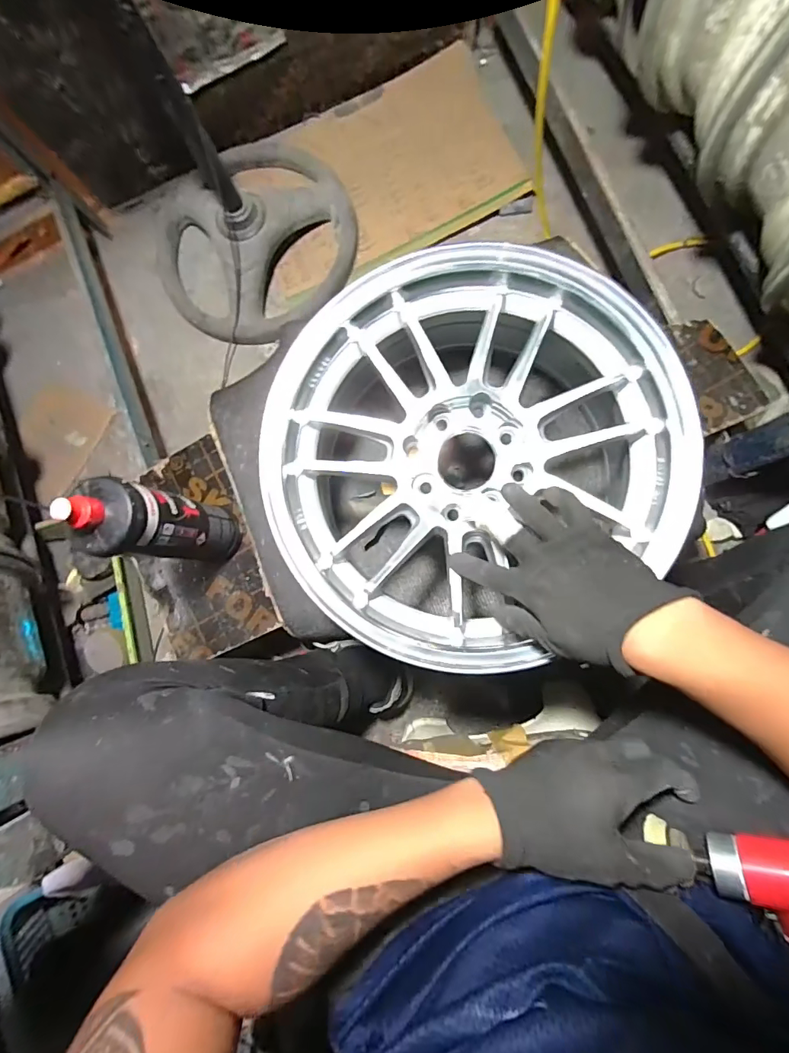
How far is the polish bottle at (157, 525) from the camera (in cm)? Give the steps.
Edges: (49, 514), (238, 524)
Actual size ≈ 22.9 cm
Apparent size = sqrt((238 - 49)^2 + (524 - 514)^2) = 189 px
Focal length ≈ 440 px
Distance = focal length * actual size / apparent size = 440 * 22.9 / 189 = 53.3 cm
